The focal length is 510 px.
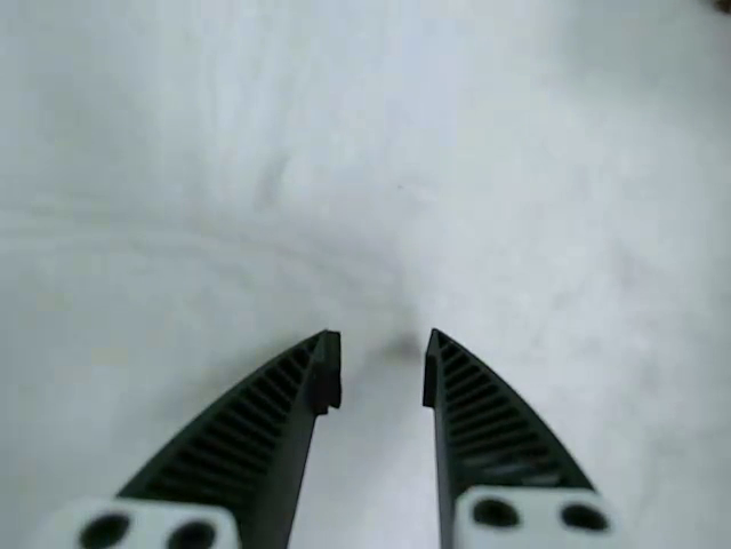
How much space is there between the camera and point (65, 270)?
0.14 metres

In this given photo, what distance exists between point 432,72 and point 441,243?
43 mm

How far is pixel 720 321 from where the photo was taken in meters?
0.13

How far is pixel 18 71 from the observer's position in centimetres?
13.3

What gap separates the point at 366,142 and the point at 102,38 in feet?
0.24

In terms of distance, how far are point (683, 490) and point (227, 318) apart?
0.13 metres

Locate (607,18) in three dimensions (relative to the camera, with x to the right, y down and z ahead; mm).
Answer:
(60, -63, 128)

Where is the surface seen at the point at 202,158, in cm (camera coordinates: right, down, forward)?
(-4.2, -2.9, 13.2)

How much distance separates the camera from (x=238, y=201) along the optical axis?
13.3 cm

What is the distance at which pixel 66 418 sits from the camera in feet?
0.45

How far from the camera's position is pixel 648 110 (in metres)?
0.13

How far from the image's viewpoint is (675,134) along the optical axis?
0.13 metres

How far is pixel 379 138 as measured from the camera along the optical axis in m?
0.13

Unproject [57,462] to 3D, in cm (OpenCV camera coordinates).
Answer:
(-8.2, 5.0, 13.8)

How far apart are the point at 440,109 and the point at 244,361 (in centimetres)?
8.2

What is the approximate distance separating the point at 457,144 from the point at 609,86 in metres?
0.04

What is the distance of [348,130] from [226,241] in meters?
0.04

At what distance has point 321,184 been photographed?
0.13 meters
